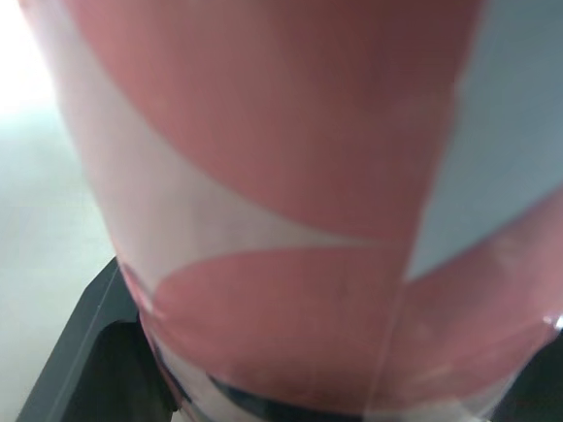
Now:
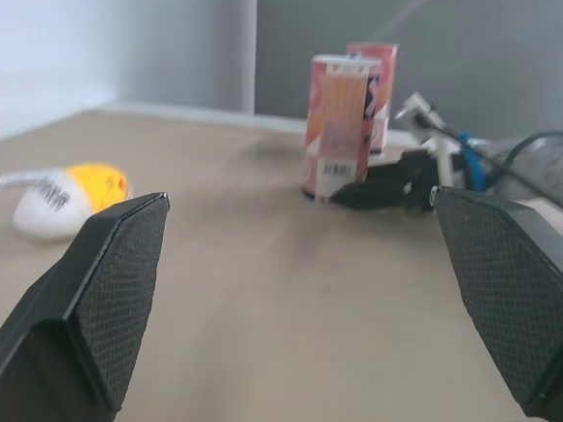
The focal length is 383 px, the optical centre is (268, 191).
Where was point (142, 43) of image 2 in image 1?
out of view
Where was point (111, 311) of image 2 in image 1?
on the gripper
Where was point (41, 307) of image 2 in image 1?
on the gripper
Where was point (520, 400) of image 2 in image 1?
on the gripper
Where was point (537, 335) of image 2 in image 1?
on the gripper
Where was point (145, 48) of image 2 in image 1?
out of view
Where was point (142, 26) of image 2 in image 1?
out of view
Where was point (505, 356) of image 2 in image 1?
on the gripper
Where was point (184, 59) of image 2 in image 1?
out of view
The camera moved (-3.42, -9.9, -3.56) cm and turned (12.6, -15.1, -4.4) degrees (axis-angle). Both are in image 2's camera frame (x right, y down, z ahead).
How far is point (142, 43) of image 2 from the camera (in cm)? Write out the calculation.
In image 1: out of view, so can't triangulate
Depth by eye: about 83.9 cm
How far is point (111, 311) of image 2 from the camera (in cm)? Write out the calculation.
In image 1: it moves with the camera, so can't triangulate
Depth by eye: about 6.6 cm
